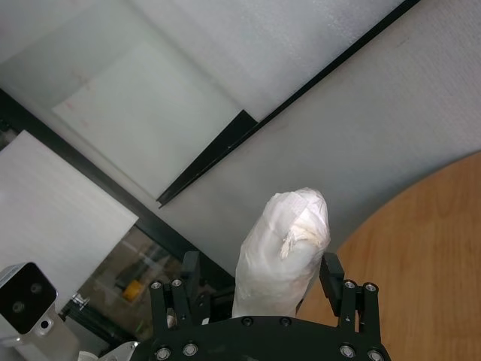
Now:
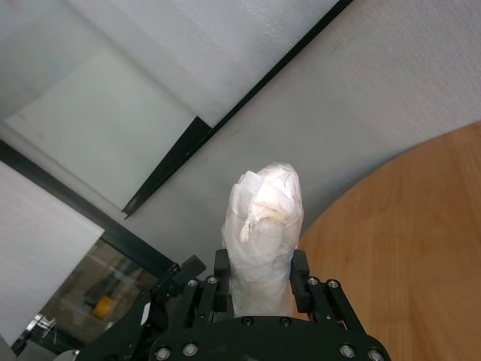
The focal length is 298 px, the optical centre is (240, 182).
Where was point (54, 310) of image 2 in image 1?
[89, 289]
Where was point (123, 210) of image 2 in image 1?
[158, 200]
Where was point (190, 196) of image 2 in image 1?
[227, 189]
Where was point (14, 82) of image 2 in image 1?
[65, 72]
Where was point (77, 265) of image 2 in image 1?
[112, 249]
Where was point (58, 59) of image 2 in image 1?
[109, 50]
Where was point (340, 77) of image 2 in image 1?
[405, 73]
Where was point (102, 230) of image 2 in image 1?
[136, 217]
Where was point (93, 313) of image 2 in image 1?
[123, 296]
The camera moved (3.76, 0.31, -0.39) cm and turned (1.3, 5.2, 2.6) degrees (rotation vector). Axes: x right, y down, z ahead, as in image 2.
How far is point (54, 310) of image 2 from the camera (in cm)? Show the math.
Same point in image 1: (89, 289)
Lens distortion: small
Corrected for the turn = (89, 289) rotated by (-1.3, -5.2, -2.6) degrees = (57, 310)
Disparity in x = 57 - 54 = 3 px, too small to triangulate
Depth ≈ 378.2 cm
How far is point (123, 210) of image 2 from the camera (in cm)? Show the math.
Same point in image 1: (158, 200)
Lens distortion: small
Corrected for the turn = (158, 200) rotated by (-1.3, -5.2, -2.6) degrees = (129, 212)
Disparity in x = 129 - 123 = 6 px, too small to triangulate
Depth ≈ 179.2 cm
